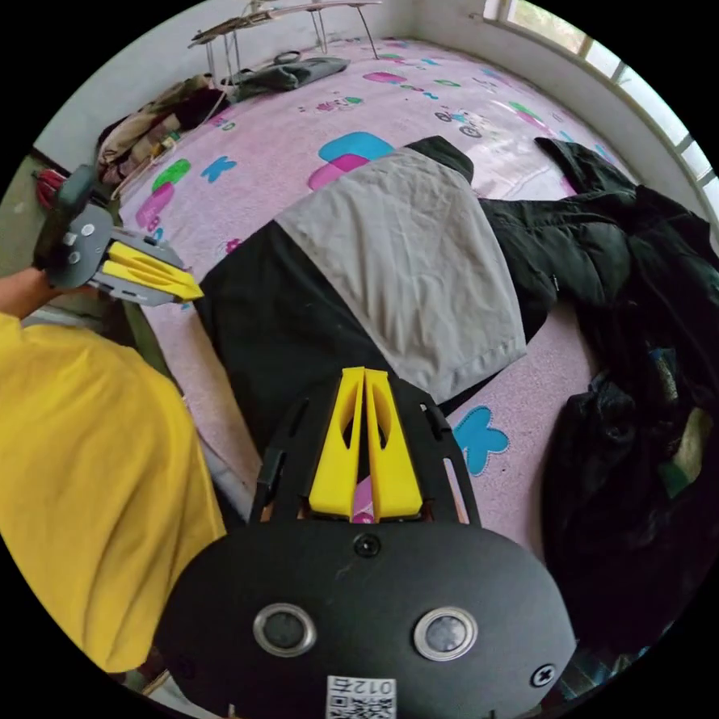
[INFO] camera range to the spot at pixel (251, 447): 22.9 cm
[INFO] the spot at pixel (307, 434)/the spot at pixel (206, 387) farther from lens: the spot at pixel (206, 387)
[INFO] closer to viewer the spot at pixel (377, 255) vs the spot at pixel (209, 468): the spot at pixel (377, 255)
